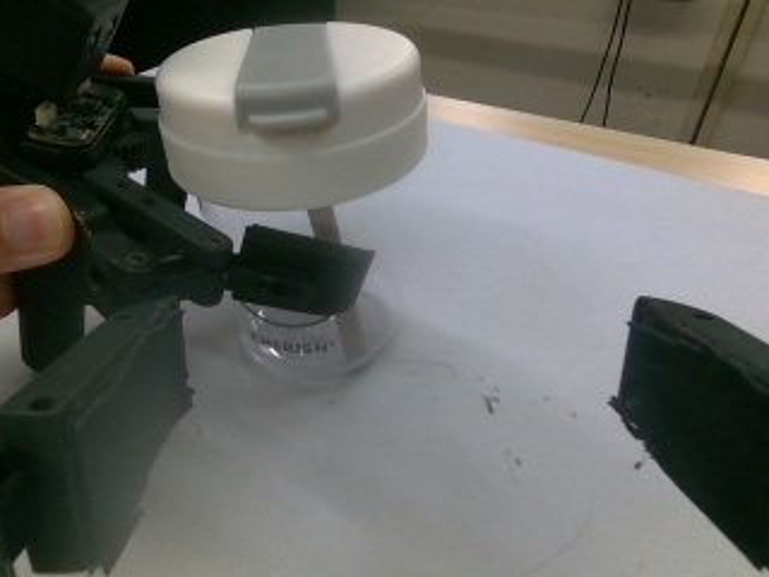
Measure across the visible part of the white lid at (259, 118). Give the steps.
Actual size: about 7.3 cm
Edge pixels: (161, 124), (423, 109)
Size in the image = sqrt((423 - 161)^2 + (124 - 109)^2) = 262 px
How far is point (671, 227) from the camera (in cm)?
27.5
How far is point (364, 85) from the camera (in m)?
0.133
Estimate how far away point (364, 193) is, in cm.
14.3
